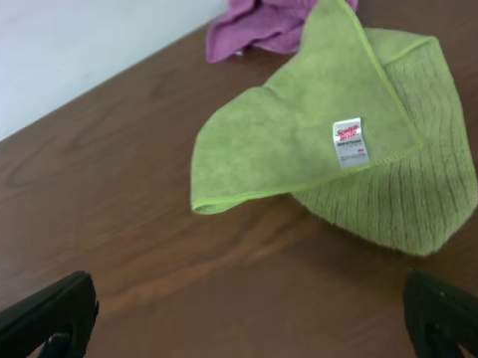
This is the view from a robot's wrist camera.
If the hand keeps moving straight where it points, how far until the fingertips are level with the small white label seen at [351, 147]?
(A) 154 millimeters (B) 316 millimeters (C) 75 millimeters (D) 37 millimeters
A
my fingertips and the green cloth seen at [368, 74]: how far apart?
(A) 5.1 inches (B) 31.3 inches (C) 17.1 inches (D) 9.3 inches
D
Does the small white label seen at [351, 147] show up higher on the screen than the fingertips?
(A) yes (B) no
A
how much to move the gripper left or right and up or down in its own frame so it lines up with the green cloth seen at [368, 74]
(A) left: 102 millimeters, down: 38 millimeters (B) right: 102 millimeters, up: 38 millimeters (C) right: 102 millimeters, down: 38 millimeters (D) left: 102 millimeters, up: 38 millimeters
B
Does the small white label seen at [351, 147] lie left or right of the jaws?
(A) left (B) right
B
